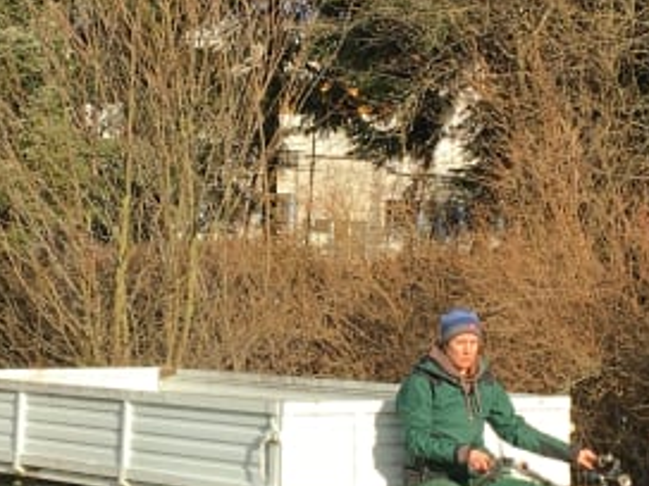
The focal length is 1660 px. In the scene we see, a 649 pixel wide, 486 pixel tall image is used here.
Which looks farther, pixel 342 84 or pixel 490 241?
pixel 342 84

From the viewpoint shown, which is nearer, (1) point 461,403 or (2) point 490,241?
(1) point 461,403

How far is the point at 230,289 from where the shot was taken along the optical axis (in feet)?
55.7

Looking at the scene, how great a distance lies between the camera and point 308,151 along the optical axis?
72.1 feet

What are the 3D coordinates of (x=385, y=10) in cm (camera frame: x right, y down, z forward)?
(65, -248, 1768)

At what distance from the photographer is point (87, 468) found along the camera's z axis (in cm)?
889

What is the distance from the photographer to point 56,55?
17148 millimetres

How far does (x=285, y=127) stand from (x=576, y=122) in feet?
12.9

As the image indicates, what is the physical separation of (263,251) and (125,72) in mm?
2333

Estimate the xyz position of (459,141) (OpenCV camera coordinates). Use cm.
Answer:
(156, -118, 1924)

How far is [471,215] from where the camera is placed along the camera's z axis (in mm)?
17189

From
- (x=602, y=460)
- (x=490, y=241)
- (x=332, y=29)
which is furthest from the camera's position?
(x=332, y=29)

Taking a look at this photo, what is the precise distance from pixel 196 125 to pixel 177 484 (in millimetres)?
9165

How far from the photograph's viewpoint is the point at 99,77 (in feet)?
55.5

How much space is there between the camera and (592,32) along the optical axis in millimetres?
16382

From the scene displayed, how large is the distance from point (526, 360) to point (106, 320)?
16.7ft

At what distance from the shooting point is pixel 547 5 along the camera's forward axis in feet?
54.6

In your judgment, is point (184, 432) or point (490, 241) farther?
point (490, 241)

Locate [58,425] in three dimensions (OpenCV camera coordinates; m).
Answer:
(-1.47, 1.01, 9.15)

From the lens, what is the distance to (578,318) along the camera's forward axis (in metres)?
13.9

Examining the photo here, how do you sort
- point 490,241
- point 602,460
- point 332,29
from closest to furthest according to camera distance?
point 602,460 < point 490,241 < point 332,29

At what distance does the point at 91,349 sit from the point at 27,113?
102 inches

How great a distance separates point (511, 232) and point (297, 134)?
231 inches
